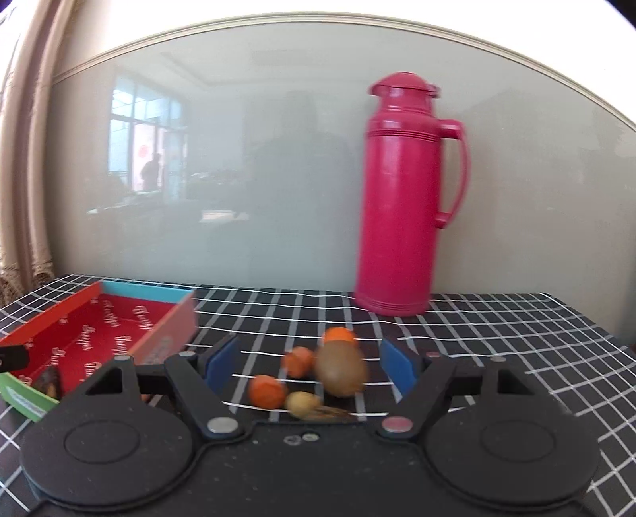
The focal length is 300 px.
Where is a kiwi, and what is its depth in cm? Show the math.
Location: (341, 369)
Edges: (314, 368), (367, 368)
Size in the image = 367 − 314 = 53 px
Physical size ≈ 4.9 cm
Depth = focal length × physical size ÷ size in the image = 300 × 4.9 ÷ 53 = 27.7 cm
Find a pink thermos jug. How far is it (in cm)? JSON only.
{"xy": [401, 199], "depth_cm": 40.4}
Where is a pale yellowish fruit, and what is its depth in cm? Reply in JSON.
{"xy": [300, 403], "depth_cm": 22.6}
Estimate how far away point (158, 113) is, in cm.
48.5
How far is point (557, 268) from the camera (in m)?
0.526
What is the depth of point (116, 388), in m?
0.073
